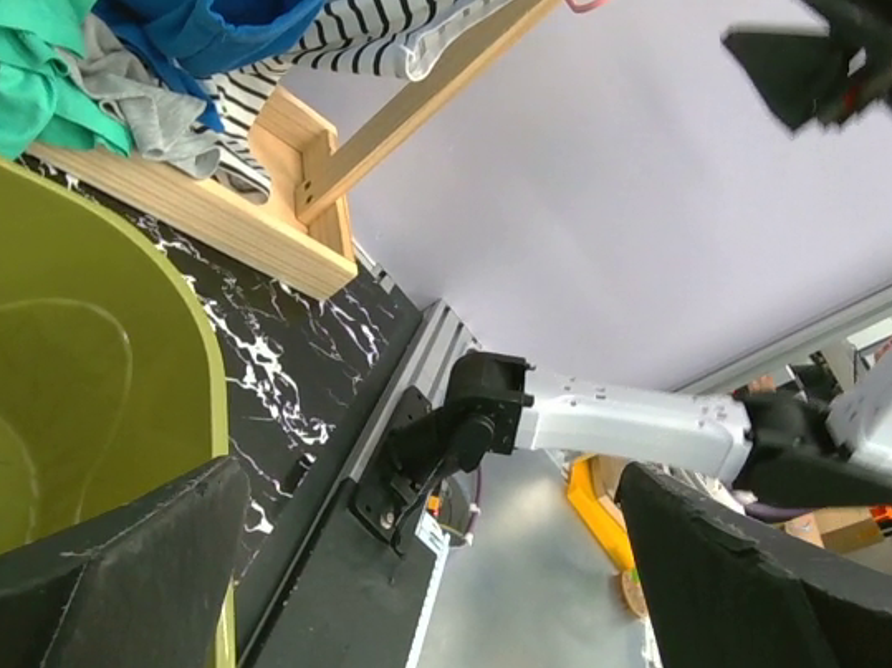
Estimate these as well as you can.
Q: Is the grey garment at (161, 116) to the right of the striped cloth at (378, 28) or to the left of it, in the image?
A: left
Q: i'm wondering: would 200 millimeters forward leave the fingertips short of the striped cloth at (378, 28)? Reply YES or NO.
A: YES
